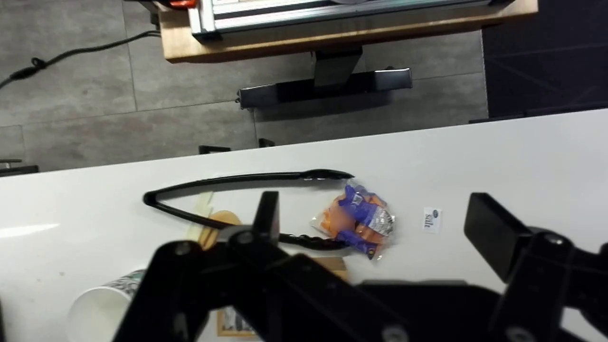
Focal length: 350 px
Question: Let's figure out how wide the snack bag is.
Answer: 9.2 cm, roughly.

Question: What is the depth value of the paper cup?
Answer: It's about 44.3 cm away.

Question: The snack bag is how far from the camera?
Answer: Around 49.0 cm.

